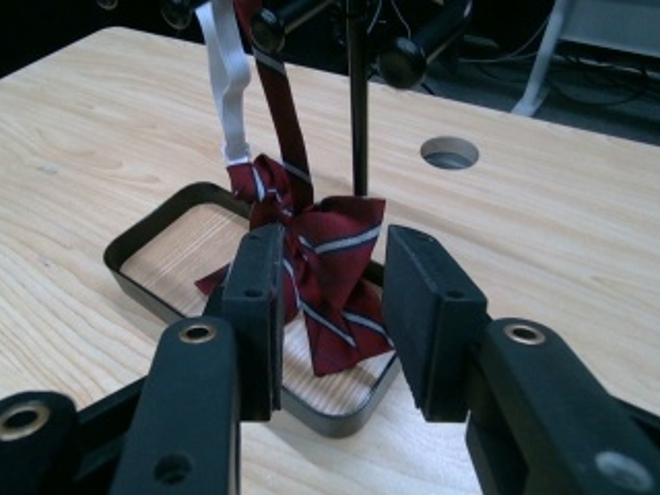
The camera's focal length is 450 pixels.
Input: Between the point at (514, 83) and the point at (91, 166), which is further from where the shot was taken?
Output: The point at (514, 83)
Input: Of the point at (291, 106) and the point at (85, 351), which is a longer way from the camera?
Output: The point at (85, 351)
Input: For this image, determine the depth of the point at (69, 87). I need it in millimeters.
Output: 513 mm
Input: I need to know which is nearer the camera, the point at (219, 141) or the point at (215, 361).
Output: The point at (215, 361)
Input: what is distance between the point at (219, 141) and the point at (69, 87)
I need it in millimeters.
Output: 244 mm
